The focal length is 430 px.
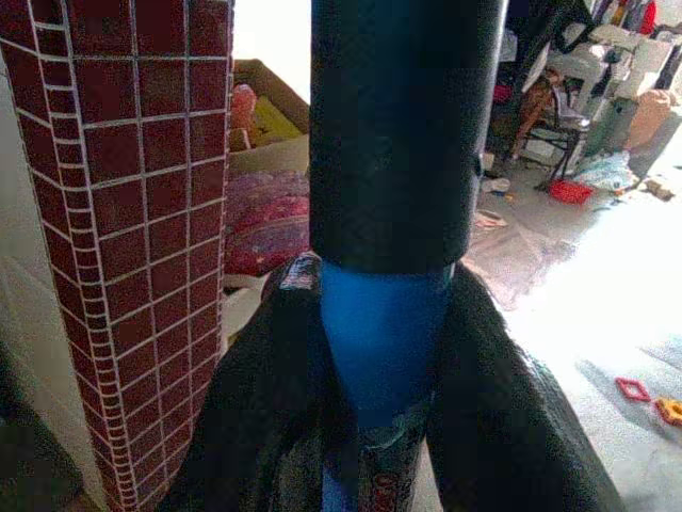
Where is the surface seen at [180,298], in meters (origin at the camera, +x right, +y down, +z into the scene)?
(-0.185, 0.055, 0.504)

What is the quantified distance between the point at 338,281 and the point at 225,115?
42.8cm

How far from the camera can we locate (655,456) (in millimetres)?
1006

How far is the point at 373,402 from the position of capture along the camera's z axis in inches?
2.67

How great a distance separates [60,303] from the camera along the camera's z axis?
1.451 ft

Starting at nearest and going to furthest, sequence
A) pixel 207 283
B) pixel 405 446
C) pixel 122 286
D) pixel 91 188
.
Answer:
pixel 405 446, pixel 91 188, pixel 122 286, pixel 207 283

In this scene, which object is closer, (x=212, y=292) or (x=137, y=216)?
(x=137, y=216)

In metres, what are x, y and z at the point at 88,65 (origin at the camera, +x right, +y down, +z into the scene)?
(-0.182, -0.134, 0.314)

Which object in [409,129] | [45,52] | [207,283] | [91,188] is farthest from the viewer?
[207,283]

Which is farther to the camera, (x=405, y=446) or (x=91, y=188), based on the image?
(x=91, y=188)

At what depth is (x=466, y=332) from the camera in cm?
6.7

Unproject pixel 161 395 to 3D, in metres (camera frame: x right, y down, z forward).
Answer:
(-0.226, 0.183, 0.548)

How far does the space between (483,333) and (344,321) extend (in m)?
0.021

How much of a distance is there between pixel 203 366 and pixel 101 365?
169 mm

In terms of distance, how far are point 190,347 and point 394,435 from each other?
536mm

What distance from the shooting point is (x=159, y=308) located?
48.0cm

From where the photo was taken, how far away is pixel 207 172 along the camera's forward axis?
18.11 inches

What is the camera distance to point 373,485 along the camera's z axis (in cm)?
7.8

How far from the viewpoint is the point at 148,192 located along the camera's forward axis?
40.6cm

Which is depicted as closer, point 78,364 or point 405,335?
point 405,335

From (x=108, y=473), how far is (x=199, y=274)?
306mm

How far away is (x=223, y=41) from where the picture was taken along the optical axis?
1.338ft

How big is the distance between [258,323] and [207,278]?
0.487 meters
